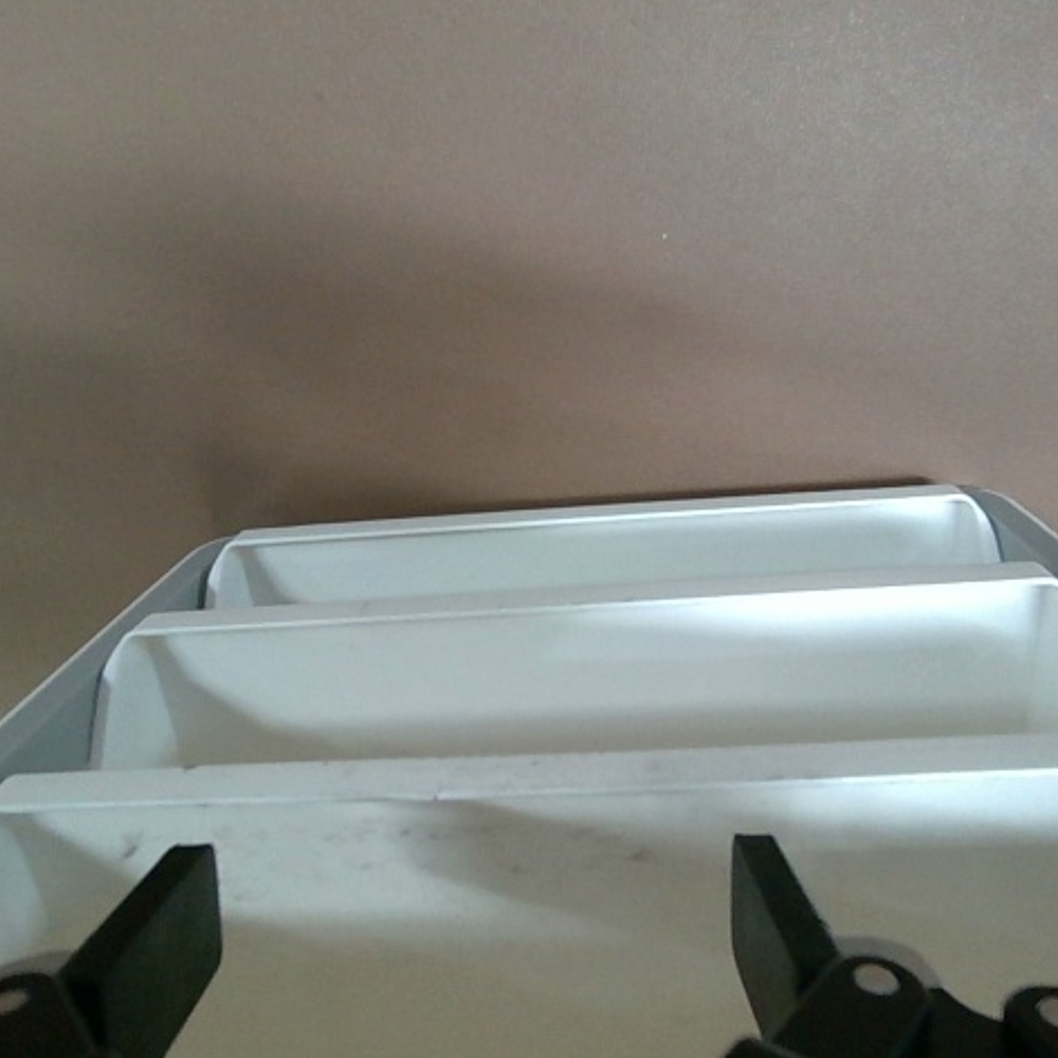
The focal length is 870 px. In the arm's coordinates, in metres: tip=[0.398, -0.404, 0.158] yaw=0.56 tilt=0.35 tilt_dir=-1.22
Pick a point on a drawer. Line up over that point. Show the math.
Drawer: pixel (573, 856)
Going straight down, the gripper lands at: (486, 822)
Error right in the picture: about 0.017 m
Error up in the picture: about -0.007 m
Picture right, in the arm's axes = (cos(yaw), sin(yaw)) = (cos(0.56), sin(0.56)) = (0.847, 0.531)
Picture up, in the arm's axes = (-sin(yaw), cos(yaw)) = (-0.531, 0.847)
Move = error right * picture right + error up * picture up = 0.017 * (0.847, 0.531) + (-0.007) * (-0.531, 0.847) = (0.018, 0.003) m
Goal = tip + move = (0.398, -0.404) + (0.018, 0.003) = (0.416, -0.401) m
Distance to move = sqrt(0.018^2 + 0.003^2) = 0.018 m
Lined up before the move (within 0.02 m)? 0.018 < 0.02, so yes
